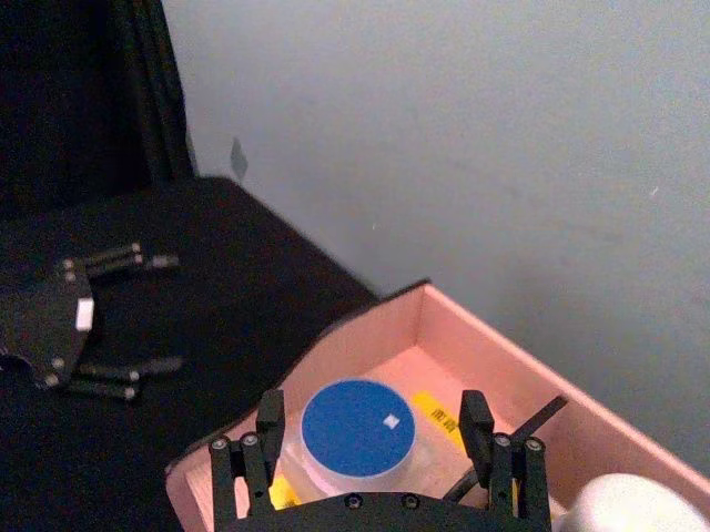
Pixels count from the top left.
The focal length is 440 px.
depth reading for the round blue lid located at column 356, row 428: 7.9 in.
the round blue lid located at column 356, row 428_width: 2.1 in.
